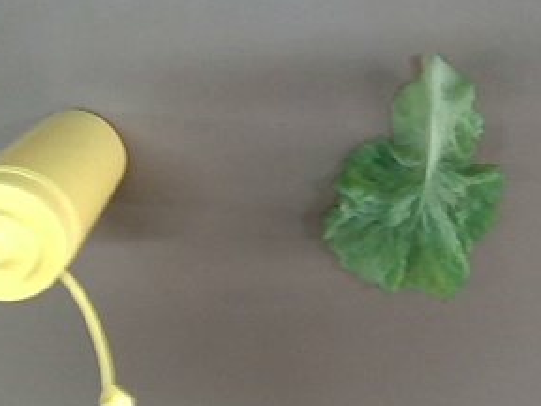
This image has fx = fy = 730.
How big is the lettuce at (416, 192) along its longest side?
0.157m
